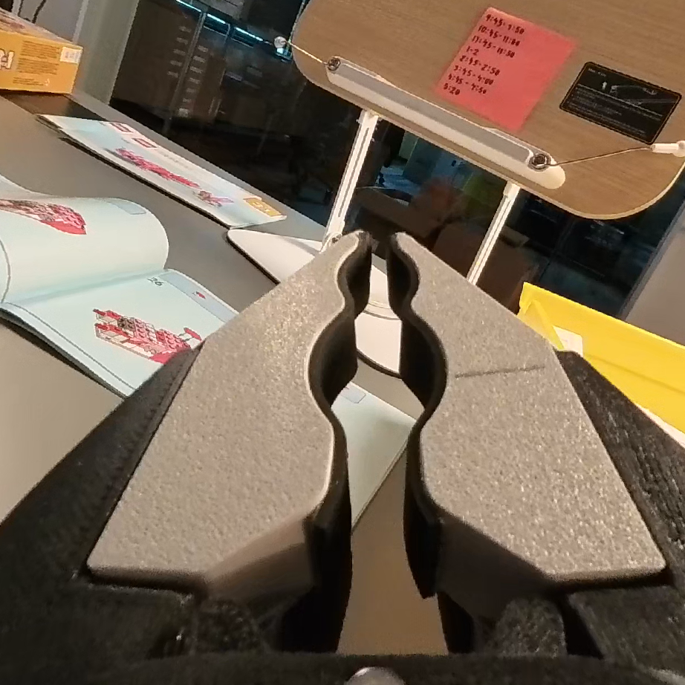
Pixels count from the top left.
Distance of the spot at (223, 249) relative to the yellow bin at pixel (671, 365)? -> 33.6 cm
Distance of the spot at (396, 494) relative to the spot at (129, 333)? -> 15.7 cm
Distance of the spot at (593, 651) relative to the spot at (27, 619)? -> 5.6 cm
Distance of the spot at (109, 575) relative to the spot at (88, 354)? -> 23.6 cm
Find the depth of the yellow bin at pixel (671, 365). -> 33.9 cm
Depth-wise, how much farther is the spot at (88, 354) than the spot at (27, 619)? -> 22.0 cm
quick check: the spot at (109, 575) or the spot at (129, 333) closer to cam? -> the spot at (109, 575)
